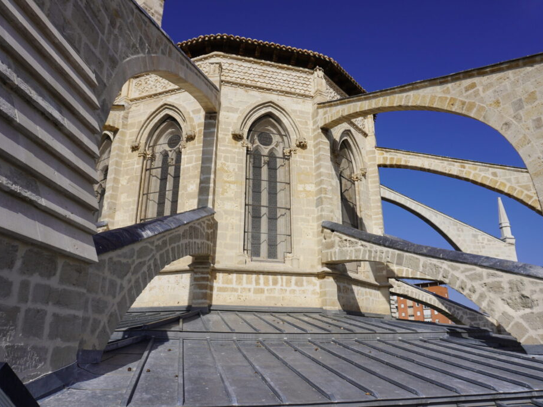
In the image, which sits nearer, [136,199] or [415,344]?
[415,344]

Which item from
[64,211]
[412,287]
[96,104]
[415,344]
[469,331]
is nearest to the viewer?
[64,211]

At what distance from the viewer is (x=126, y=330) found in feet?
18.8

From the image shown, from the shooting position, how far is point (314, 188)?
31.8 ft

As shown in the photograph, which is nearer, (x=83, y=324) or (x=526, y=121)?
(x=83, y=324)

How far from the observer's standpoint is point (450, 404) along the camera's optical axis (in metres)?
3.08

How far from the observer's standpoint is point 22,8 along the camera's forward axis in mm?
3375

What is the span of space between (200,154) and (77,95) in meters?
5.23

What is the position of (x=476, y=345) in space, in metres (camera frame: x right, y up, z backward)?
(2.98, -2.07, -5.64)

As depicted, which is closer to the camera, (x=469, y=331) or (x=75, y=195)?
(x=75, y=195)

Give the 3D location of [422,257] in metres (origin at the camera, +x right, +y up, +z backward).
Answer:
(2.64, -0.95, -6.81)

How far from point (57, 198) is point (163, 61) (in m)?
3.53

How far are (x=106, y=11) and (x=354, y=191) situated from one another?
792 cm

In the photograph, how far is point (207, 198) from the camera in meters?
8.62

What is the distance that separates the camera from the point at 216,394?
3.03m

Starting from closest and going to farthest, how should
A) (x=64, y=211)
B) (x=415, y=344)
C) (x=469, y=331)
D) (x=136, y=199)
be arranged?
(x=64, y=211) < (x=415, y=344) < (x=469, y=331) < (x=136, y=199)

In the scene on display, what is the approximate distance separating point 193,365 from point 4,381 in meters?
2.53

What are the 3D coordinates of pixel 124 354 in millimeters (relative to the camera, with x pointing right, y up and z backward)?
(-1688, -1732, -4584)

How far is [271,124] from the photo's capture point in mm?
10098

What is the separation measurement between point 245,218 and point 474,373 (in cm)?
602

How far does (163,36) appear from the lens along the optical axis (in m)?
6.23

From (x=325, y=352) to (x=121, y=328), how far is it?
3146 mm

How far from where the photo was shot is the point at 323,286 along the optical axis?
8.77 meters
